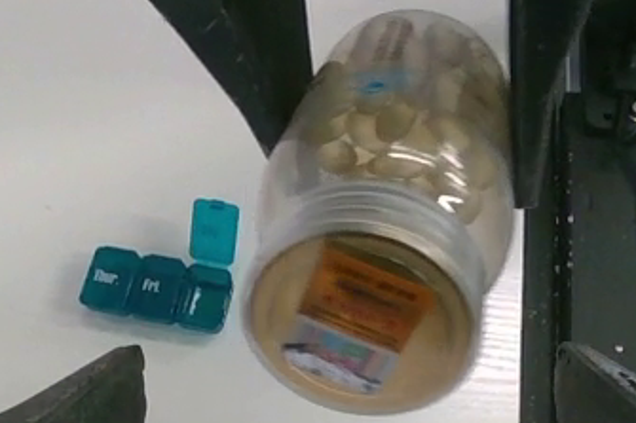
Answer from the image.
the pill bottle camera distance (millimetres) = 116
object width the pill bottle (millimetres) = 49
